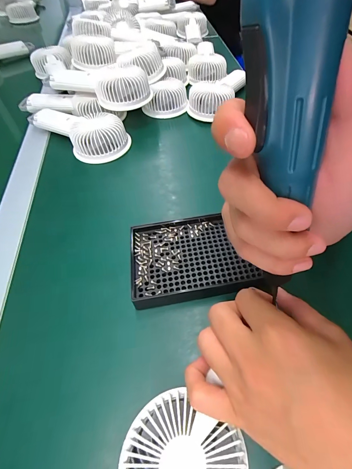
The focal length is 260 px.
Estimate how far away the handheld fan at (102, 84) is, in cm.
43.6
